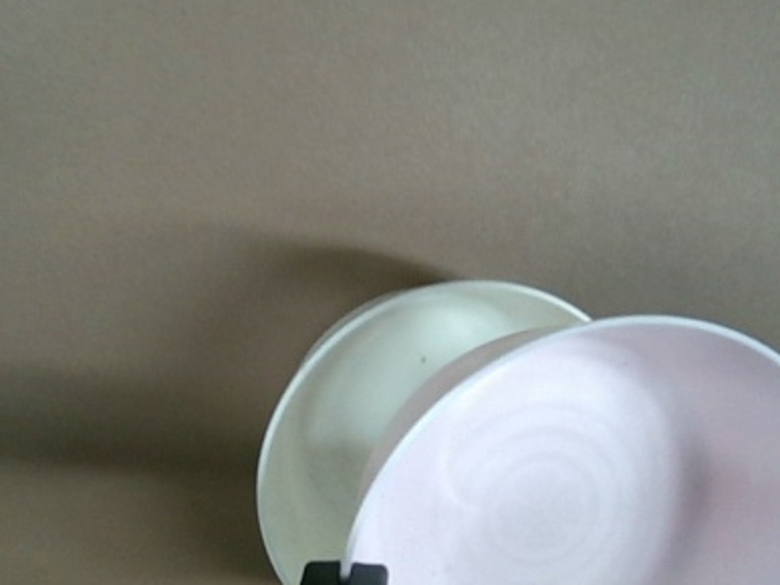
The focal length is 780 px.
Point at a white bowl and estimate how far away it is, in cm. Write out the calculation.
Pixel: (377, 398)
Edge pixels: (258, 516), (503, 282)
Apparent size = √((503 − 258)² + (516 − 282)²) = 339 px
True size ≈ 9.9 cm
Distance = focal length × true size ÷ apparent size = 780 × 9.9 ÷ 339 = 22.8 cm
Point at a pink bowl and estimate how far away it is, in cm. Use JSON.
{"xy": [629, 529], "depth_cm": 20.7}
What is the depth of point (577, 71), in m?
0.239
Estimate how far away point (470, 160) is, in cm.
23.9
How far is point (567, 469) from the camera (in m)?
0.202
